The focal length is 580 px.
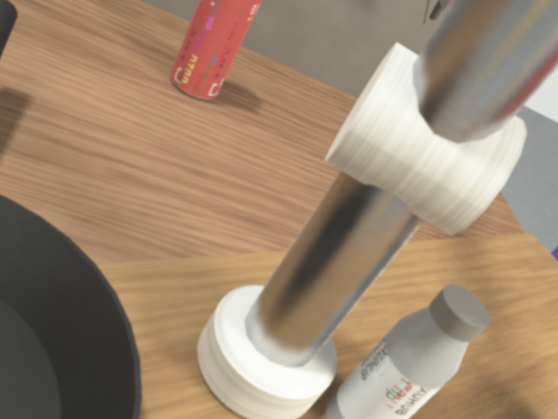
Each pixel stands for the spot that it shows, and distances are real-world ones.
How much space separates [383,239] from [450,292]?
64 millimetres

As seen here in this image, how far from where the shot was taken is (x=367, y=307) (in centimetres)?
47.1

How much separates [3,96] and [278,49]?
396 millimetres

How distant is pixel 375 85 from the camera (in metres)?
0.240

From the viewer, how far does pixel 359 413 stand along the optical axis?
0.344 meters

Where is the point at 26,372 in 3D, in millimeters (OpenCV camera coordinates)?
(-127, 82, 298)

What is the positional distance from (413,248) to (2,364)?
1.289 feet

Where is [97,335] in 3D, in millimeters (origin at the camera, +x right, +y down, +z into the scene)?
(-92, 65, 300)

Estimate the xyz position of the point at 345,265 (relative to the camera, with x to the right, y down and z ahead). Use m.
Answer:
(0.033, 0.028, 0.287)

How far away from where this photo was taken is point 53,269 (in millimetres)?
319

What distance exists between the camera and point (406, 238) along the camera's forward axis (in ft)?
0.931

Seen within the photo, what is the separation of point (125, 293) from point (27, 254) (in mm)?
68

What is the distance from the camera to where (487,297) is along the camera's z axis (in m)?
0.571

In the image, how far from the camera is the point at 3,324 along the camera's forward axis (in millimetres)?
312

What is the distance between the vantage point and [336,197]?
283 mm

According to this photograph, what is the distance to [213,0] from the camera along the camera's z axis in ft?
1.775
